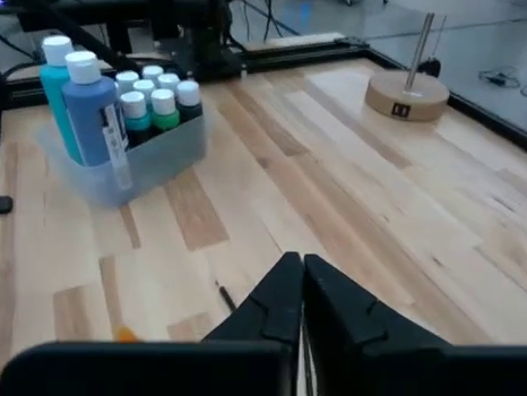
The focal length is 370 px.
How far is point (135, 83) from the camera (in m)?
0.45
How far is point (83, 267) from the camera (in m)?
0.37
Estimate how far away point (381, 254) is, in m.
0.40
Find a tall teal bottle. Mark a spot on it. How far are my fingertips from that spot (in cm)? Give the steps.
Where the fingertips would meet: at (303, 267), depth ~ 10.9 cm
Tall teal bottle: at (55, 44), depth ~ 36.5 cm
Ahead = object depth - fingertip depth = 36.5 - 10.9 = 25.6 cm
Right of the fingertips ~ -22.3 cm
Down from the fingertips ~ -17.9 cm
Total distance = sqrt(ahead**2 + right**2 + down**2) = sqrt(25.6**2 + (-22.3)**2 + (-17.9)**2) = 38.4 cm
